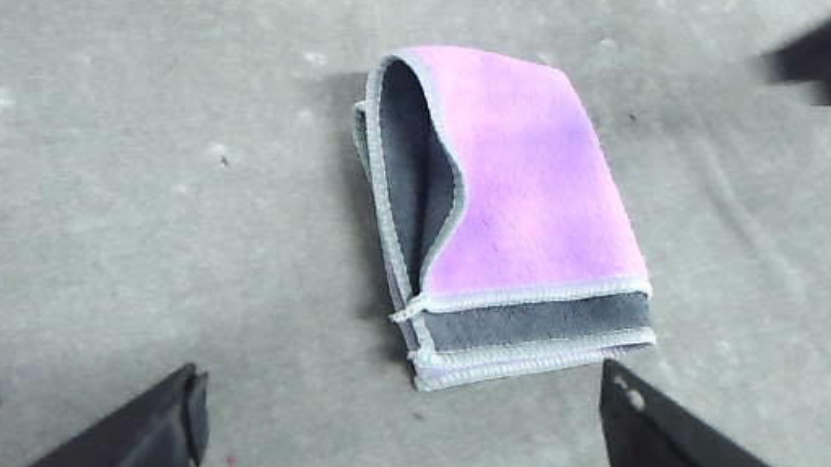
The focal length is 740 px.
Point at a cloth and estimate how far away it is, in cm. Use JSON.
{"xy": [516, 270], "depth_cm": 28.0}
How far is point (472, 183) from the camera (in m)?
0.287
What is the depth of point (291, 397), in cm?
25.8
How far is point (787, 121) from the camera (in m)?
0.438
